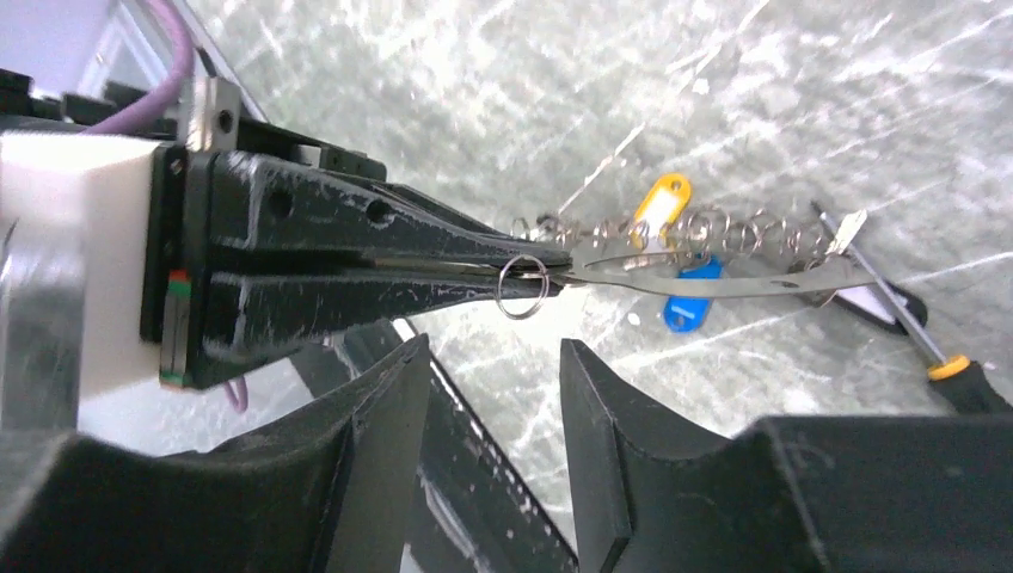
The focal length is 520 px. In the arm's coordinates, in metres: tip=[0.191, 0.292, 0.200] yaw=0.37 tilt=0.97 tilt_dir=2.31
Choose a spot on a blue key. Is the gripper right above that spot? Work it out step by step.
Blue key: pixel (683, 313)
Going straight down, the gripper lands at: (651, 316)
Error right in the picture ≈ 0.020 m
Error up in the picture ≈ 0.003 m
Picture right, in the arm's axes = (cos(yaw), sin(yaw)) = (cos(0.37), sin(0.37)) = (0.932, 0.362)
Picture up, in the arm's axes = (-sin(yaw), cos(yaw)) = (-0.362, 0.932)
Move = error right * picture right + error up * picture up = 0.020 * (0.932, 0.362) + 0.003 * (-0.362, 0.932) = (0.018, 0.010) m
Goal = tip + move = (0.191, 0.292) + (0.018, 0.010) = (0.209, 0.302) m
Length of the move = sqrt(0.018^2 + 0.010^2) = 0.021 m
Lined up (within 0.02 m)? 0.021 >= 0.02, so no
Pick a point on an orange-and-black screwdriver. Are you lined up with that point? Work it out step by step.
Orange-and-black screwdriver: pixel (958, 381)
Going straight down, the gripper lands at: (651, 316)
Error right in the picture ≈ 0.146 m
Error up in the picture ≈ -0.025 m
Picture right, in the arm's axes = (cos(yaw), sin(yaw)) = (cos(0.37), sin(0.37)) = (0.932, 0.362)
Picture up, in the arm's axes = (-sin(yaw), cos(yaw)) = (-0.362, 0.932)
Move = error right * picture right + error up * picture up = 0.146 * (0.932, 0.362) + (-0.025) * (-0.362, 0.932) = (0.145, 0.030) m
Goal = tip + move = (0.191, 0.292) + (0.145, 0.030) = (0.336, 0.322) m
Length of the move = sqrt(0.145^2 + 0.030^2) = 0.148 m
Lined up (within 0.02 m)? 0.148 >= 0.02, so no
